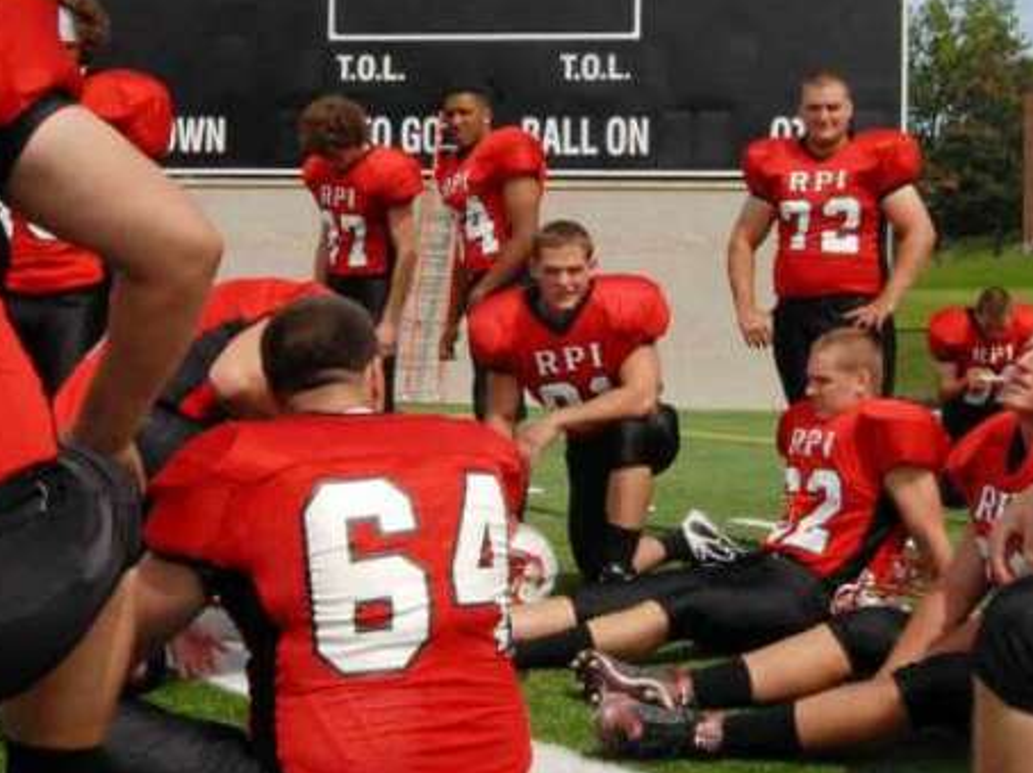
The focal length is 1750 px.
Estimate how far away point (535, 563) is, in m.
5.719
